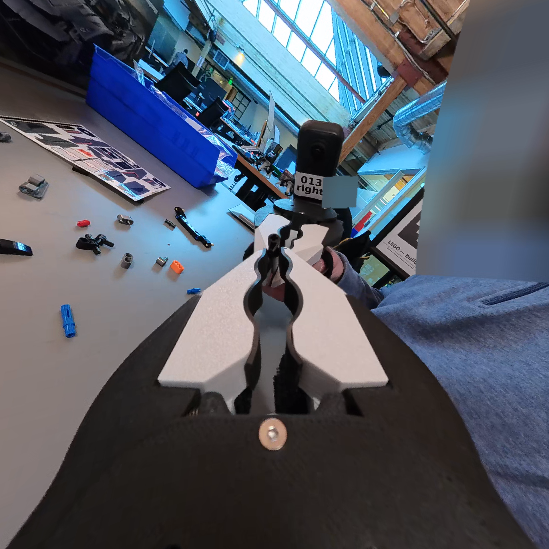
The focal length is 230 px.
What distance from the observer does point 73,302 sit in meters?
0.165

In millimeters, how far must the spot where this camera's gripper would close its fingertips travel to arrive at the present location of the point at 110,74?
562

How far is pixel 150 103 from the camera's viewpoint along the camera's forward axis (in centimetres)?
45.9

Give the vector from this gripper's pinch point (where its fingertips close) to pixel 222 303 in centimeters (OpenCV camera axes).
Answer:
(-2.0, 2.7, -6.1)

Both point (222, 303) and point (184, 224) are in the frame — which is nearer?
point (222, 303)

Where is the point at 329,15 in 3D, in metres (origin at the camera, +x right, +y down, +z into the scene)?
(1.081, -5.062, 4.499)

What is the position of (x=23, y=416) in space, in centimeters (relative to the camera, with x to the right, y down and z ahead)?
(-12.1, 6.8, 11.1)

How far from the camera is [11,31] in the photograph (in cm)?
36.5

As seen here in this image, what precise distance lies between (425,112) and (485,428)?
4.290 m

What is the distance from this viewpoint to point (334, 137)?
0.219 m

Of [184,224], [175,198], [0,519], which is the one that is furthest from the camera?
[175,198]

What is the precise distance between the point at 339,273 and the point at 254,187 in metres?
1.718

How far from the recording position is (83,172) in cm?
28.4

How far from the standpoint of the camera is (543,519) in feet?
0.343

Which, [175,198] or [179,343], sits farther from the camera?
[175,198]

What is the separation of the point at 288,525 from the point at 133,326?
18.4cm

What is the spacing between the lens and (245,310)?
0.088 metres

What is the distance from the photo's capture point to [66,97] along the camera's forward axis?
42.6 centimetres

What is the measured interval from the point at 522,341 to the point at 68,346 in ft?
0.970

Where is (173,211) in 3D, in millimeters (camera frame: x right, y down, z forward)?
(-164, -103, 376)

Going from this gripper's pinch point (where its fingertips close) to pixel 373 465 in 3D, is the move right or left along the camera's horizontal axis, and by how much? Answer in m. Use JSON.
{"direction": "right", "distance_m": 0.019}

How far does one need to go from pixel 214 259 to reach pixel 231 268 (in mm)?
30

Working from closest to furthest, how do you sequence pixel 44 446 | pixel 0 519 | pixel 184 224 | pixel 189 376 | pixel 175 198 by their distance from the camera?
1. pixel 189 376
2. pixel 0 519
3. pixel 44 446
4. pixel 184 224
5. pixel 175 198

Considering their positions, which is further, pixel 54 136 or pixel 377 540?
pixel 54 136

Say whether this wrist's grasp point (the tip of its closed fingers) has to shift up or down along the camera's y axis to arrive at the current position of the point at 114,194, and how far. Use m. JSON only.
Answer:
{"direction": "up", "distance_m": 0.088}

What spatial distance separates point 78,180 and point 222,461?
0.347 meters

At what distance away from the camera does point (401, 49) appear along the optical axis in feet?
10.660
